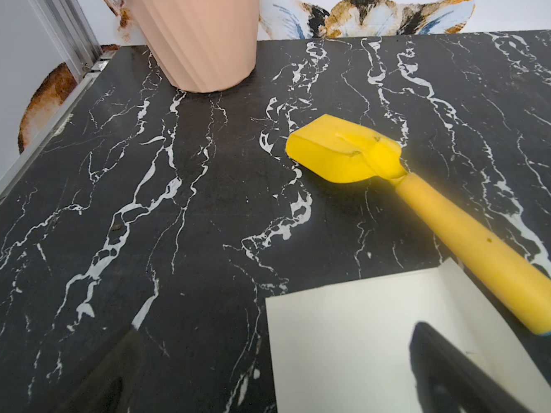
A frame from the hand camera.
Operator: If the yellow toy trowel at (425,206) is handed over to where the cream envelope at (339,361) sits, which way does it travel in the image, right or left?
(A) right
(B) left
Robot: (B) left
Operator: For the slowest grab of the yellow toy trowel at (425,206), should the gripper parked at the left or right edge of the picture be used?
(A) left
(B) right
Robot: (A) left
